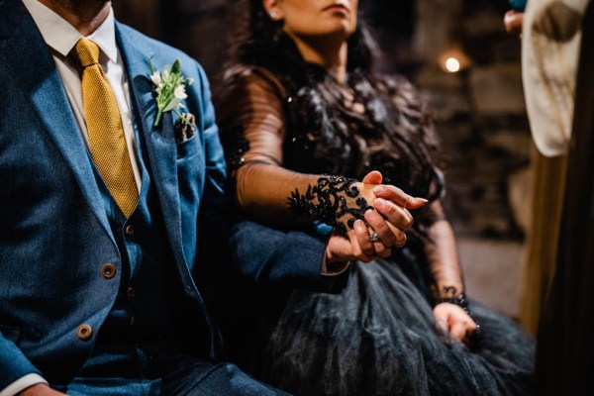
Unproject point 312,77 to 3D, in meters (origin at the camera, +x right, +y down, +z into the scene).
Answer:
(0.05, -0.37, 1.86)

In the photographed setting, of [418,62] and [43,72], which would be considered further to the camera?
[418,62]

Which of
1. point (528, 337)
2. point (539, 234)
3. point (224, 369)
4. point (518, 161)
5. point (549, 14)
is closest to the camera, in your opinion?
point (549, 14)

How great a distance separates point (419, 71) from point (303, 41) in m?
3.02

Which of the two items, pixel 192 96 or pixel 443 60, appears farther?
pixel 443 60

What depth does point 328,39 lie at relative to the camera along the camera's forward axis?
1865mm

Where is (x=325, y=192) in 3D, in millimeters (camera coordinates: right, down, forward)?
(67, -13, 1437)

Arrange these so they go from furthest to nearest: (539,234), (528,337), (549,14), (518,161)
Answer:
1. (518,161)
2. (539,234)
3. (528,337)
4. (549,14)

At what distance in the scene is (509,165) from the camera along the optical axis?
173 inches

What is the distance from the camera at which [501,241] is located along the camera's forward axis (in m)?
4.39

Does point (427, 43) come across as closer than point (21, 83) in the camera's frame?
No

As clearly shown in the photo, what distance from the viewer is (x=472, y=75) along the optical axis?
4395mm

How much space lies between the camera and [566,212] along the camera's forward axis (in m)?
1.04

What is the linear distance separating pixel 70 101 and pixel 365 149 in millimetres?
838

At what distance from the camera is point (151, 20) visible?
5094 mm

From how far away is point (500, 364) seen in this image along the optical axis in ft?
5.31

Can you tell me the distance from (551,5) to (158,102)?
86 centimetres

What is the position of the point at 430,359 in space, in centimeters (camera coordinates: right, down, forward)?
(33, 40, 149)

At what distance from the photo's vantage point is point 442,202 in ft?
6.59

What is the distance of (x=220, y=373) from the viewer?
139cm

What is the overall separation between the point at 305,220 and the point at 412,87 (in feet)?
2.87

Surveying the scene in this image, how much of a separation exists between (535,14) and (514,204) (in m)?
3.34

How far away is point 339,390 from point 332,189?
470mm
